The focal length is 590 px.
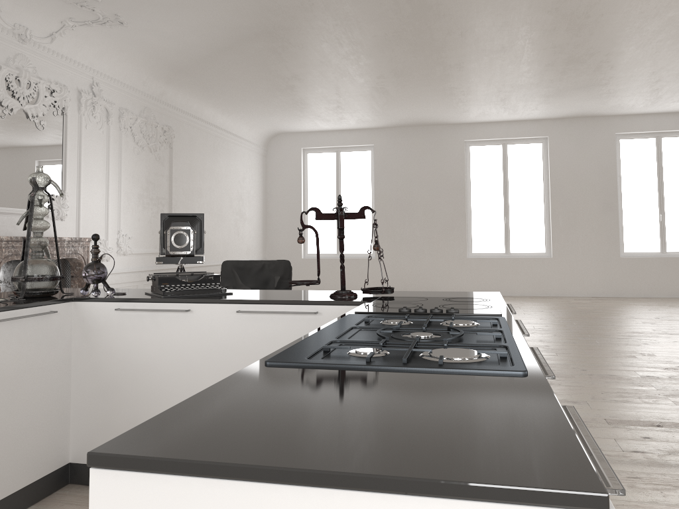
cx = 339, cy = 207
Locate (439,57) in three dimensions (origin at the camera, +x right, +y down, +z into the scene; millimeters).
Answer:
(1442, -2163, 8469)

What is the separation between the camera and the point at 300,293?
2942mm

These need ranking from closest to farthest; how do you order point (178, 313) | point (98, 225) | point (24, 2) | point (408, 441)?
point (408, 441), point (178, 313), point (24, 2), point (98, 225)

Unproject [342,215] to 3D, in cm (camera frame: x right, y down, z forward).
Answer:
(1, 4, 278)

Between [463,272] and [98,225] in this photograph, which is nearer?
[98,225]

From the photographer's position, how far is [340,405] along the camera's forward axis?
89 cm

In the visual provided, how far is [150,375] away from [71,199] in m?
5.20

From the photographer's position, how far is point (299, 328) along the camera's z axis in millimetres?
2590

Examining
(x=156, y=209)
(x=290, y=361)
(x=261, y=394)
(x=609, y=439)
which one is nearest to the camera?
(x=261, y=394)

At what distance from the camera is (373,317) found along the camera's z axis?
6.39 feet

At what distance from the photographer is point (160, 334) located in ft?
8.98

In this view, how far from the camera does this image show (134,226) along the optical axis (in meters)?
8.58

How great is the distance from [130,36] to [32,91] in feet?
4.82

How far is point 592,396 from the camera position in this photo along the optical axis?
4.31m

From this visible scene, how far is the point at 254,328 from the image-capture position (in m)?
2.64

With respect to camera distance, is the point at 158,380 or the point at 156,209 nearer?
the point at 158,380

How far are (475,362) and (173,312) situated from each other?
1.86 m

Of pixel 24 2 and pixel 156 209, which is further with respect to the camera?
pixel 156 209

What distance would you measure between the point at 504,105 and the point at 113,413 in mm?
10116

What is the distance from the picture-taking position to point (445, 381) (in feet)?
3.41

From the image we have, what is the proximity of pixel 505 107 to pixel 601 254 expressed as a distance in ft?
12.5

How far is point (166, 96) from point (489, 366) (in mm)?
9139

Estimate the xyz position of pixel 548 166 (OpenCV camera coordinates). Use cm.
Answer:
(456, -91, 1283)
